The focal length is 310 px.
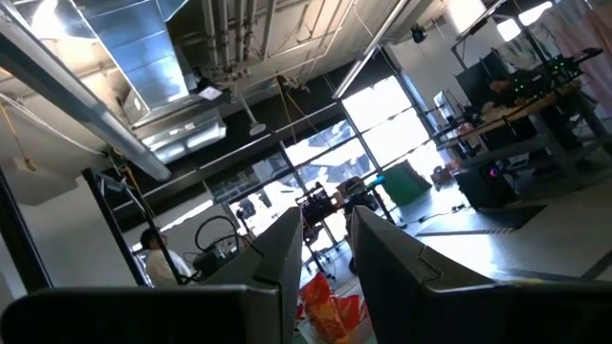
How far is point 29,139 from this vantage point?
300.6 centimetres

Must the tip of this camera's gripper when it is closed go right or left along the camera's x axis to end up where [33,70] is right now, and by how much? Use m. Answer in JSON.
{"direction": "left", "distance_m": 1.692}

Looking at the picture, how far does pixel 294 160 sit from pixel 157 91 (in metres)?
2.291

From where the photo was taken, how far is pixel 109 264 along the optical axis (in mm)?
2966

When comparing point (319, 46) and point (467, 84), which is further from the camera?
point (319, 46)

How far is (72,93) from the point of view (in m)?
2.219

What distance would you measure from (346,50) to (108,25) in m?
3.433

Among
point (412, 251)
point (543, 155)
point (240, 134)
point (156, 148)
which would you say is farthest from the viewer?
point (240, 134)

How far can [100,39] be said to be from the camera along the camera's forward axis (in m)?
2.070

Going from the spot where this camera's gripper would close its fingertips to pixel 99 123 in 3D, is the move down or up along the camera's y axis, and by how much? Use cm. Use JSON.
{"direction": "up", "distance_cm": 44.4}

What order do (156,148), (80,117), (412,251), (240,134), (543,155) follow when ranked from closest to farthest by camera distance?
1. (412,251)
2. (80,117)
3. (543,155)
4. (156,148)
5. (240,134)

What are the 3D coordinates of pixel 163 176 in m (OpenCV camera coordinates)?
(-1.960, 0.047, 4.261)

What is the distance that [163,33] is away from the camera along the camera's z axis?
2295mm

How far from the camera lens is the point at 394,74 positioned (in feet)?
16.143

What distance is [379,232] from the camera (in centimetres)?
8.2

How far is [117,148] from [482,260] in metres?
3.451

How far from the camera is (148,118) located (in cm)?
350.1

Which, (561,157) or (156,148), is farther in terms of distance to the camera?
(156,148)

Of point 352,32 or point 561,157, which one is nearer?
point 561,157

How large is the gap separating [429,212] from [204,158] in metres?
3.248

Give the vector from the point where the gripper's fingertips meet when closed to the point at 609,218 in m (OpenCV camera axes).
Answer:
(1.873, 0.263, 1.794)

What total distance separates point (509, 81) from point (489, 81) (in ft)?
0.807

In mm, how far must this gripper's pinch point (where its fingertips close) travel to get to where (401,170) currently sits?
4278

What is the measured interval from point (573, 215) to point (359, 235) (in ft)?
9.088

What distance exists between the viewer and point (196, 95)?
338.5cm

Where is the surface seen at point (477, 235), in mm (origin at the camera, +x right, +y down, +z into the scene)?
(1467, 534, 2623)

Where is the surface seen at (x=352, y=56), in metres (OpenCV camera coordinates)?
(0.757, -1.866, 4.975)
